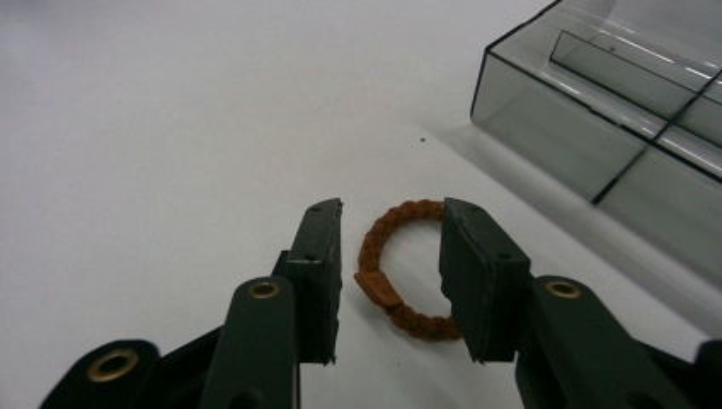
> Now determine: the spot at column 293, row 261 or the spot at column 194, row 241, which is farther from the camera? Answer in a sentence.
Of the spot at column 293, row 261 and the spot at column 194, row 241, the camera is farther from the spot at column 194, row 241.
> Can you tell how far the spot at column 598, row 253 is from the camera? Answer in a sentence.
The spot at column 598, row 253 has a depth from the camera of 137 mm.
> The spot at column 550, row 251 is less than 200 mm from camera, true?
Yes
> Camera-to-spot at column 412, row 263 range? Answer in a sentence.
From the viewpoint of this photo, the spot at column 412, row 263 is 138 mm away.
